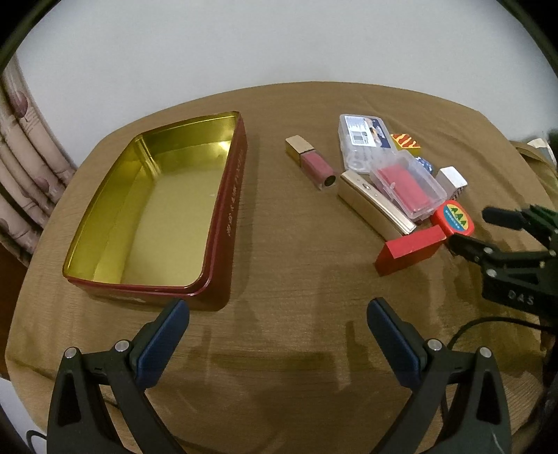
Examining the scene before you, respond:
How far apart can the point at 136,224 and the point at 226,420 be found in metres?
0.241

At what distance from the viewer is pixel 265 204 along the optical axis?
22.4cm

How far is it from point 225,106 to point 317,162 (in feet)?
0.958

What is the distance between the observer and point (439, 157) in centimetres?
24.1

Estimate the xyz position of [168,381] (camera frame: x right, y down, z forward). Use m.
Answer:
(-0.095, 0.122, 0.137)

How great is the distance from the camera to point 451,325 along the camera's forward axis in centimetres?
13.2

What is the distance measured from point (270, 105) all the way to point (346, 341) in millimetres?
398

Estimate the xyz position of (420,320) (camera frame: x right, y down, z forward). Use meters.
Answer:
(0.118, 0.068, 0.142)

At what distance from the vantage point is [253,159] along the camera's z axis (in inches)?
10.52

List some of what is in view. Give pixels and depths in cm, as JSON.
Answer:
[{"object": "toffee tin", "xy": [157, 217], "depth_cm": 23.4}]

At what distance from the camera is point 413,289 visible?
0.157 metres

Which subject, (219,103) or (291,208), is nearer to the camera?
(291,208)

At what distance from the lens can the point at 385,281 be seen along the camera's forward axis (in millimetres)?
165

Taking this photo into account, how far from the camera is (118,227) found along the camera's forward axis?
0.218 meters

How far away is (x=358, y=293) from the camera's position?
16.4cm

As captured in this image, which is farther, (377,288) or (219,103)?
(219,103)

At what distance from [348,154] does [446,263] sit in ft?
0.505

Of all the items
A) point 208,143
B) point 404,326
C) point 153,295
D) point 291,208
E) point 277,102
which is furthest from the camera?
point 277,102
